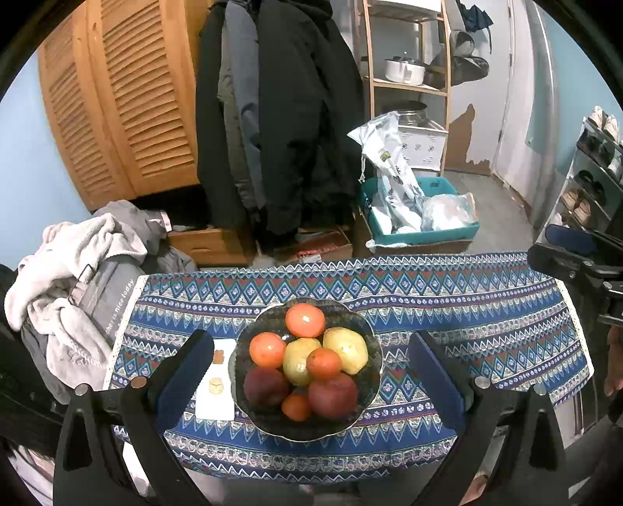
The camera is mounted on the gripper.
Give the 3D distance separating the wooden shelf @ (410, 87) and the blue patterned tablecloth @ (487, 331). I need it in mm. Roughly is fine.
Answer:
756
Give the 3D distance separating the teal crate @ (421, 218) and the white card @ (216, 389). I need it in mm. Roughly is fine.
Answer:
677
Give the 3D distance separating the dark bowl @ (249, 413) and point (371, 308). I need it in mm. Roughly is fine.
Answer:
275
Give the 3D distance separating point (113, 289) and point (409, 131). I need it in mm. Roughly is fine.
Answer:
982
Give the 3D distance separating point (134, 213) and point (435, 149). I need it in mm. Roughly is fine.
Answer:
1087
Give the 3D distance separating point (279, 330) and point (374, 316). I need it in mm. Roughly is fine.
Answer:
169
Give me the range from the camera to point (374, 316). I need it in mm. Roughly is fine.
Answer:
409
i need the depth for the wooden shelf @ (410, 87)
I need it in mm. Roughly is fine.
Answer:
588
